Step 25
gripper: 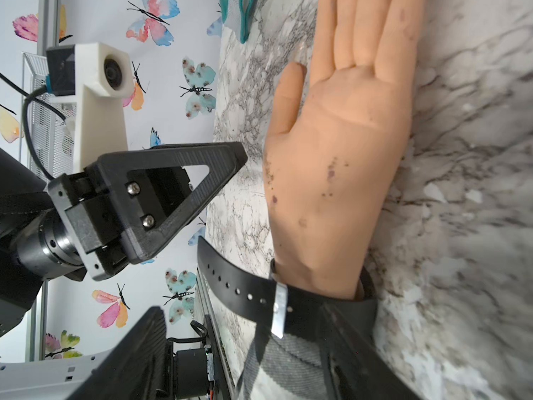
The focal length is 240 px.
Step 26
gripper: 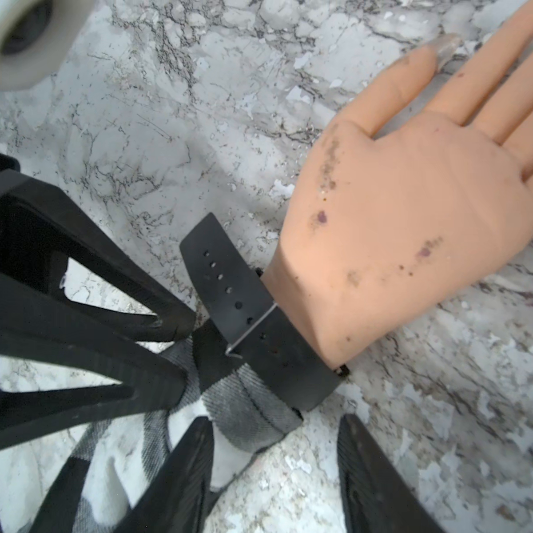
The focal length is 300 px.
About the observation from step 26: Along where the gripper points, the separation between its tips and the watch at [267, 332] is 1.9 cm.
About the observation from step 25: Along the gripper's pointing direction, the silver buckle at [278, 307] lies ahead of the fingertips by 1.1 cm.
